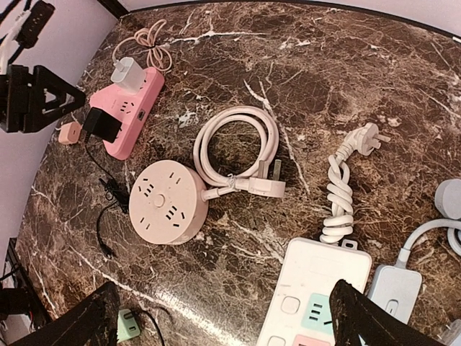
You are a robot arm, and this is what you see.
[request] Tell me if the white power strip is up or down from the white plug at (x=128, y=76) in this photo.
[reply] down
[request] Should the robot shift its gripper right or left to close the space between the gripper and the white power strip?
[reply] right
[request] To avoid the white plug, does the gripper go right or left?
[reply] right
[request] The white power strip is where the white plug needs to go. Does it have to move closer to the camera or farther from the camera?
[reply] closer
